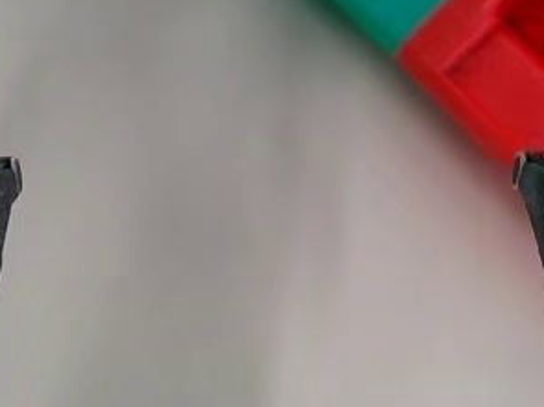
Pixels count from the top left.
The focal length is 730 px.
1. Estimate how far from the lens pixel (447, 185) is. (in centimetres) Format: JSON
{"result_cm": 22.4}
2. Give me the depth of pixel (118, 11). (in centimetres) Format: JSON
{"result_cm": 24.2}
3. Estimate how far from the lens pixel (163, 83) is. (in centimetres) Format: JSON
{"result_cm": 22.9}
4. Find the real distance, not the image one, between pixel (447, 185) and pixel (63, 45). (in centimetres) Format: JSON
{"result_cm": 12.9}
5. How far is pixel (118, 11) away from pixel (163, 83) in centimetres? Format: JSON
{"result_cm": 3.5}
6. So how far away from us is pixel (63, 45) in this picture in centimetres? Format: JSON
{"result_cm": 23.0}
